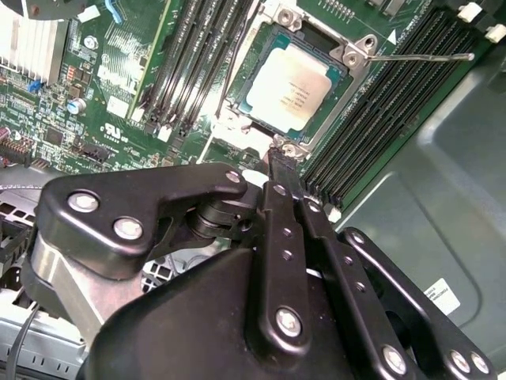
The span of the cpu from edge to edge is 1.7 inches.
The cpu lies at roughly 7.6 inches from the camera.
